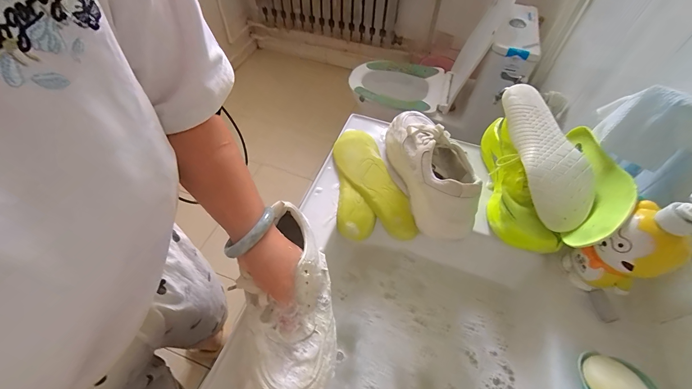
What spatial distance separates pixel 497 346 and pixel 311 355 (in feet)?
0.98

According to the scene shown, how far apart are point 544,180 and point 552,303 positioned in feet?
0.62

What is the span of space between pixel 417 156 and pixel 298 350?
30.5cm

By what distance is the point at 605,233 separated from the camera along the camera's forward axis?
360 millimetres

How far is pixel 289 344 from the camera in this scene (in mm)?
332

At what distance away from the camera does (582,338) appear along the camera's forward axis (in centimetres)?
41.9

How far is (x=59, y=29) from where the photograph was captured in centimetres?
15.5

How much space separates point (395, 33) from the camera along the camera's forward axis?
1814 mm

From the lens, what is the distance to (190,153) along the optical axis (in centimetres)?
32.1

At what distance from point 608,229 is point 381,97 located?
1084mm

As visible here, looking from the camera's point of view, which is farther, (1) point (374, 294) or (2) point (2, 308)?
(1) point (374, 294)

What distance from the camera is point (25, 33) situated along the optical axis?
145 mm

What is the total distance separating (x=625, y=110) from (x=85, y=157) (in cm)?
59.8

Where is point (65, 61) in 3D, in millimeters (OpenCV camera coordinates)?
(-147, -70, 160)

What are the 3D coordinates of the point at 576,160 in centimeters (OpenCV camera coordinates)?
(32.4, -4.8, 42.9)

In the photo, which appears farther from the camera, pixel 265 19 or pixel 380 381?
pixel 265 19

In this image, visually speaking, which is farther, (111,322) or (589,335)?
(589,335)

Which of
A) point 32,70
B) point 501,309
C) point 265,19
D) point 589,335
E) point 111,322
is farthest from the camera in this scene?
point 265,19

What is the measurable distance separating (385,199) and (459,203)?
128 mm

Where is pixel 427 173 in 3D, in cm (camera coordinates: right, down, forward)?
(11.7, -3.1, 43.8)

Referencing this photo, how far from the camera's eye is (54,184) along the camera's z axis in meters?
0.16

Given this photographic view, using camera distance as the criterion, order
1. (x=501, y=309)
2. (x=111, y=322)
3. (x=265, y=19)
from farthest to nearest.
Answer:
1. (x=265, y=19)
2. (x=501, y=309)
3. (x=111, y=322)

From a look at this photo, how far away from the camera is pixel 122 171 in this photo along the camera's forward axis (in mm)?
202
